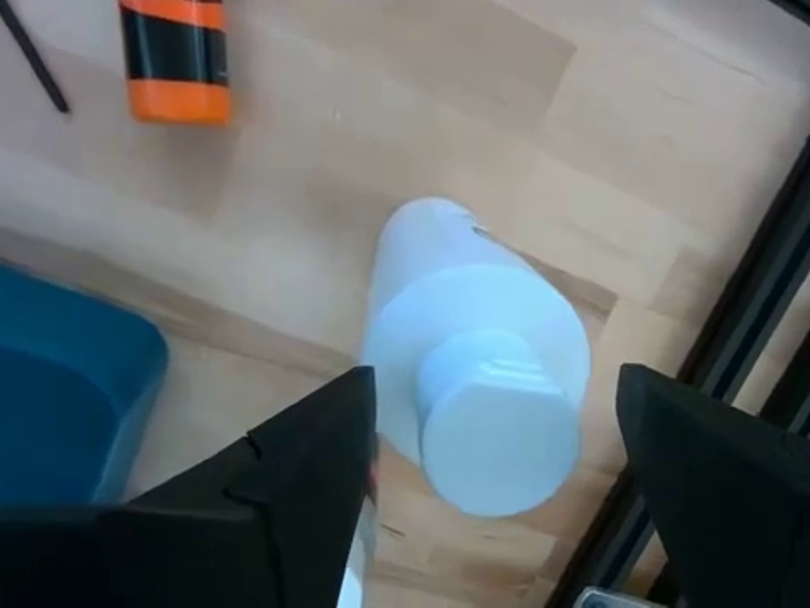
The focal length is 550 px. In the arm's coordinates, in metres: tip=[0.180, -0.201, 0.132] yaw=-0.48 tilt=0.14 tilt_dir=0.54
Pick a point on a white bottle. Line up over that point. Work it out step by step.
White bottle: at (478, 355)
Going straight down, the gripper lands at: (511, 391)
Error right in the image ≈ -0.008 m
Error up in the image ≈ 0.011 m
Image right, in the arm's axes = (cos(yaw), sin(yaw)) = (cos(-0.48), sin(-0.48)) = (0.887, -0.462)
Image up, in the arm's axes = (-sin(yaw), cos(yaw)) = (0.462, 0.887)
Move = error right × image right + error up × image up = -0.008 × (0.887, -0.462) + 0.011 × (0.462, 0.887) = (-0.002, 0.013) m
New position = tip + move = (0.180, -0.201) + (-0.002, 0.013) = (0.178, -0.188) m
Distance to move = √((-0.002)² + 0.013²) = 0.013 m
Already lined up (within 0.02 m)? 0.013 < 0.02, so yes
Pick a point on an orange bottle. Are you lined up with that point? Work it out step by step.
Orange bottle: at (174, 27)
Going straight down, the gripper lands at: (511, 391)
Error right in the image ≈ -0.099 m
Error up in the image ≈ 0.089 m
Image right, in the arm's axes = (cos(yaw), sin(yaw)) = (cos(-0.48), sin(-0.48)) = (0.887, -0.462)
Image up, in the arm's axes = (-sin(yaw), cos(yaw)) = (0.462, 0.887)
Move = error right × image right + error up × image up = -0.099 × (0.887, -0.462) + 0.089 × (0.462, 0.887) = (-0.047, 0.125) m
New position = tip + move = (0.180, -0.201) + (-0.047, 0.125) = (0.133, -0.076) m
Distance to move = √((-0.047)² + 0.125²) = 0.134 m
Lined up (within 0.02 m)? 0.134 ≥ 0.02, so no
